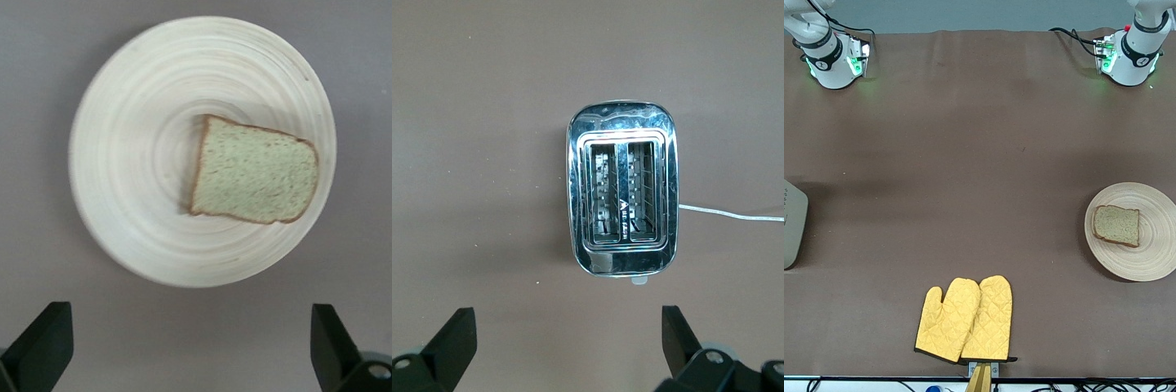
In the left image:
Q1. What's the left/right, up/down, in/out move that gets the jaws onto the plate @ column 130, row 148?
A1. left 0.085 metres, up 0.066 metres, forward 0.287 metres

